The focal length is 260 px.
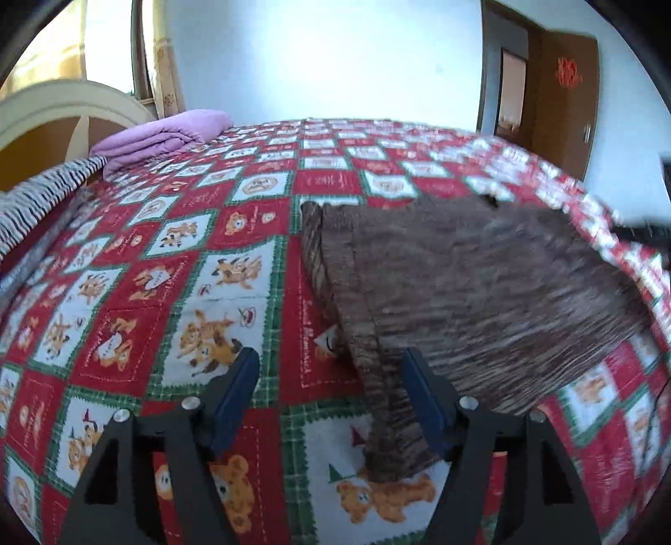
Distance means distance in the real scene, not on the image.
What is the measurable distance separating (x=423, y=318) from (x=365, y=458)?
89 millimetres

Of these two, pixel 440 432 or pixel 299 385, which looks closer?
pixel 440 432

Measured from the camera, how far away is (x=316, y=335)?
0.150 metres

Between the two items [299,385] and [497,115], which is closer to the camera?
[299,385]

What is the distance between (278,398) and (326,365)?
0.032m

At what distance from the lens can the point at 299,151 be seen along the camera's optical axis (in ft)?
1.511

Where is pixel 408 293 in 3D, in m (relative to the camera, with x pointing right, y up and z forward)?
(0.052, -0.006, 0.160)

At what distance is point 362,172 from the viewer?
363 mm

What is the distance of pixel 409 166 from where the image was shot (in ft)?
1.306

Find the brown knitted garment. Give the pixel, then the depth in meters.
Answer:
[461,285], 0.168 meters

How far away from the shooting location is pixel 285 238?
22.7 centimetres

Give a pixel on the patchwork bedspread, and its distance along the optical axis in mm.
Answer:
[167,293], 180 mm

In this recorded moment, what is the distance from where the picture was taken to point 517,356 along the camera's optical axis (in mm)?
126

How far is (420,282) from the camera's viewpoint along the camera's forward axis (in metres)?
0.168

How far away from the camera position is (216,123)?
0.752 m

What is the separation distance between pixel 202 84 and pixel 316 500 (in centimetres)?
187.0

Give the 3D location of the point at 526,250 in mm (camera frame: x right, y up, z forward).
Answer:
(201, 35, 199)

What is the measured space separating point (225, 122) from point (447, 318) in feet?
3.652

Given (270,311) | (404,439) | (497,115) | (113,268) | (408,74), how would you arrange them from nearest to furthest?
(404,439) < (270,311) < (113,268) < (408,74) < (497,115)
